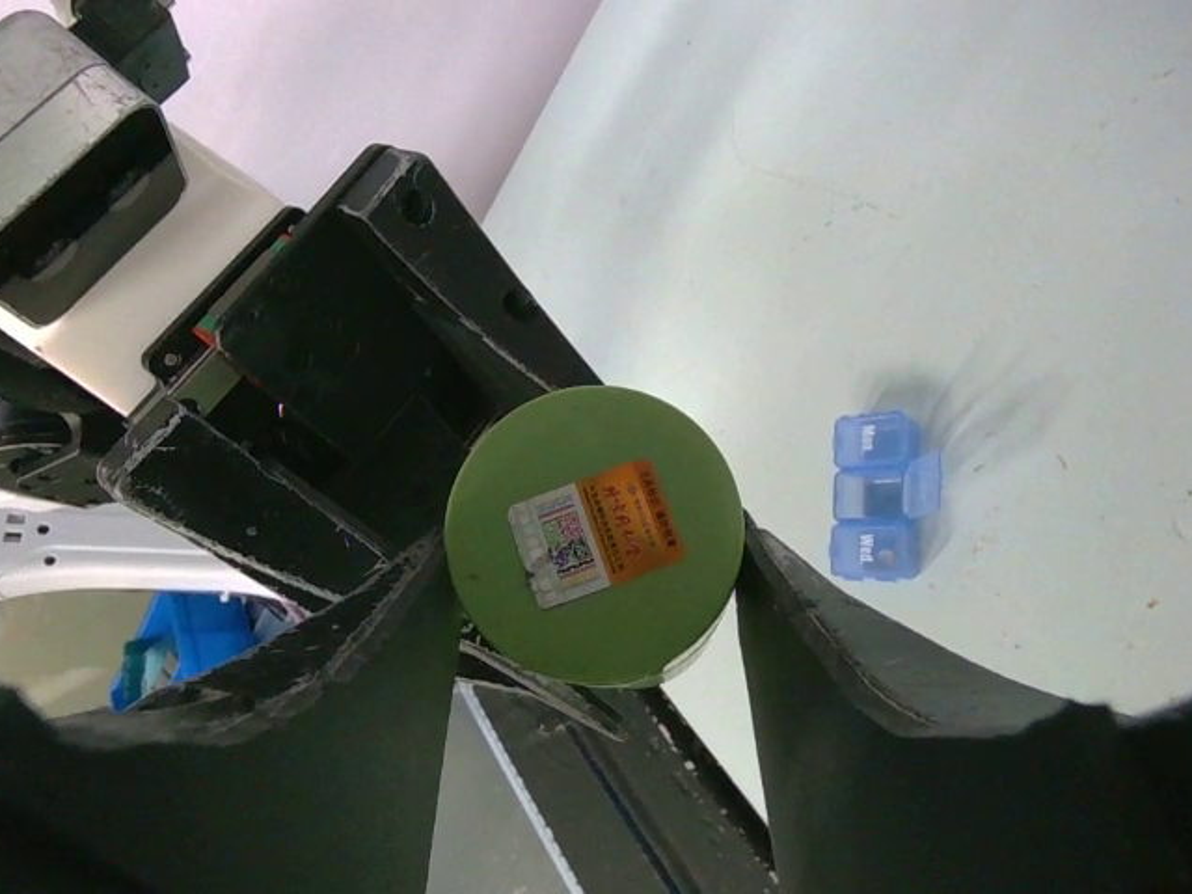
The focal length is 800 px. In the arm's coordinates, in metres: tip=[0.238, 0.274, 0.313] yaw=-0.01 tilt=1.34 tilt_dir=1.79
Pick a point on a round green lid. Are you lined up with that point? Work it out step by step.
Round green lid: at (595, 522)
Spot straight below the gripper: (601, 542)
Gap right in the picture ≈ 0.014 m
Gap up in the picture ≈ -0.003 m
Picture right, in the arm's axes = (cos(yaw), sin(yaw)) = (cos(-0.01), sin(-0.01)) = (1.000, -0.010)
Picture up, in the arm's axes = (-sin(yaw), cos(yaw)) = (0.010, 1.000)
Move = gap right × picture right + gap up × picture up = 0.014 × (1.000, -0.010) + (-0.003) × (0.010, 1.000) = (0.014, -0.003) m
Goal = tip + move = (0.238, 0.274) + (0.014, -0.003) = (0.252, 0.271) m
Distance to move = √(0.014² + (-0.003)²) = 0.014 m
Lined up (within 0.02 m)? 0.014 < 0.02, so yes
